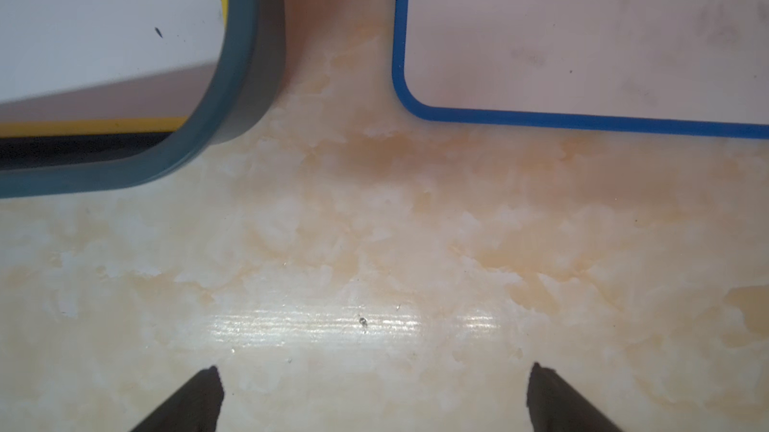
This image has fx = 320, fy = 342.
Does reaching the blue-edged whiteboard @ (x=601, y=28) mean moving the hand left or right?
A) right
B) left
A) right
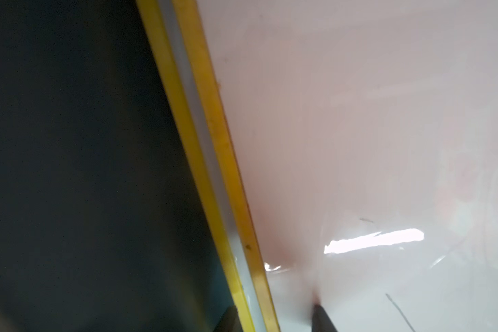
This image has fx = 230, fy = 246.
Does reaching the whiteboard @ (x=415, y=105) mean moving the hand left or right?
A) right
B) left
A) right
